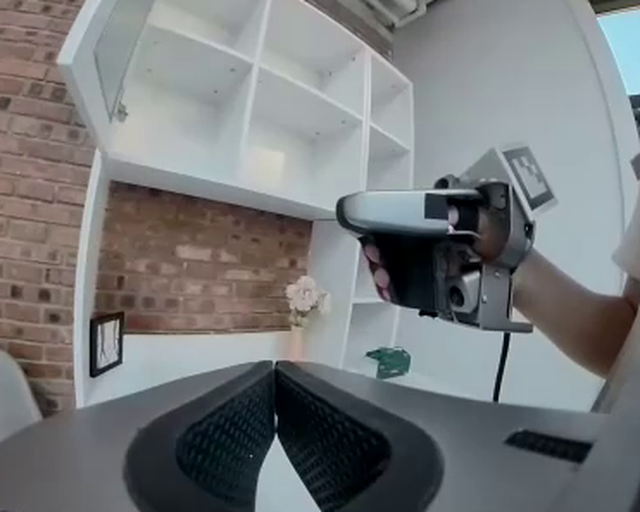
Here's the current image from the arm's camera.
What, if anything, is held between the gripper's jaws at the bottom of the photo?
The gripper isn't holding anything that can be seen.
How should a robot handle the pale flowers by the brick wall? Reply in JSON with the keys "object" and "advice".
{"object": "pale flowers", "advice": "Grip gently low down by the stems or the vase, keep upright, and avoid squeezing the petals."}
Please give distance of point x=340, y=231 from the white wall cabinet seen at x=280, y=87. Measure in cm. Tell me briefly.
Roughly 48.5 cm.
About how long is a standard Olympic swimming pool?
50 metres
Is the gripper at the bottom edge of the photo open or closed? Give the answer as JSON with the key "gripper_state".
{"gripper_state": "closed"}
